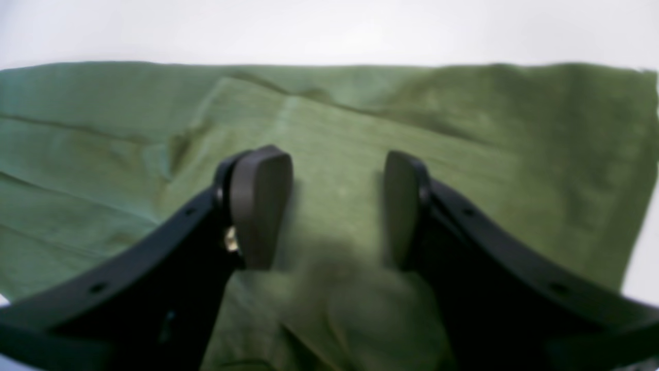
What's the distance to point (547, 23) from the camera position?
About 14.9 cm.
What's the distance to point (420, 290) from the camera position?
About 11.3 cm.
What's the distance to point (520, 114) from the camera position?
About 12.3 cm.
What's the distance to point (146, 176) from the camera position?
About 14.9 cm.
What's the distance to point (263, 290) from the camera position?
About 12.3 cm.
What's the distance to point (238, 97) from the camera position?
About 15.6 cm.
